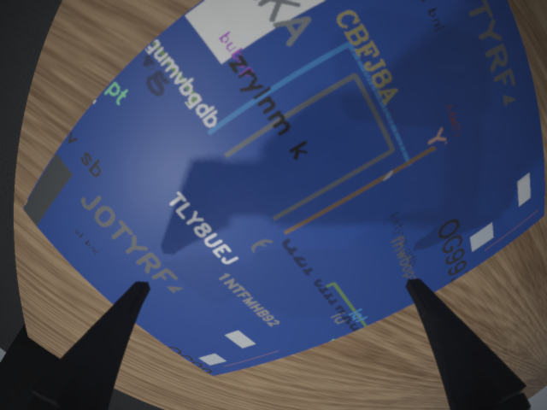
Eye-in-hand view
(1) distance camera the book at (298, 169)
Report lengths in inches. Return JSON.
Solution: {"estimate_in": 3.8}
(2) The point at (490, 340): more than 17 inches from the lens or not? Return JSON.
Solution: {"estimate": false}
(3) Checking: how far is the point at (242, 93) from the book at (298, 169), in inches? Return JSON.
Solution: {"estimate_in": 1.3}
